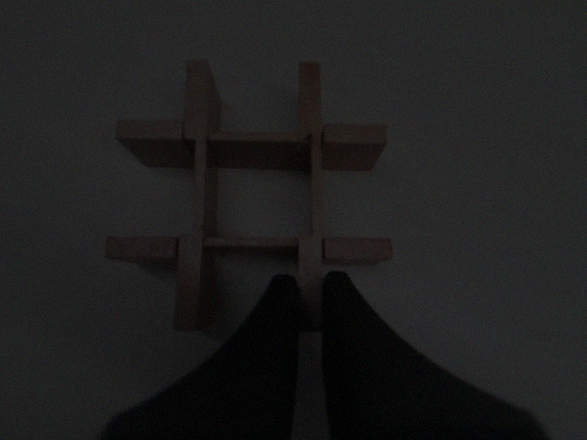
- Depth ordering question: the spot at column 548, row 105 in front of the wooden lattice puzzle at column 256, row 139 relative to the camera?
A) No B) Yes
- A
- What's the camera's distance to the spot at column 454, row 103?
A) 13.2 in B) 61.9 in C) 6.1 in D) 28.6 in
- C
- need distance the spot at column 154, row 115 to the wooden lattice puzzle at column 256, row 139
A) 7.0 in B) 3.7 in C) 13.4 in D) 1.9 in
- D
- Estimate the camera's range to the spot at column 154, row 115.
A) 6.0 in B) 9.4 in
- A
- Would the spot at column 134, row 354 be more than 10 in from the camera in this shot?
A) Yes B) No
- B
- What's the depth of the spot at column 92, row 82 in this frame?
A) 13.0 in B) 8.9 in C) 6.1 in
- C
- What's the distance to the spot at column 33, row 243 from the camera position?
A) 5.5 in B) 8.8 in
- A
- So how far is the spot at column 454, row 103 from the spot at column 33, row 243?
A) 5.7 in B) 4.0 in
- A
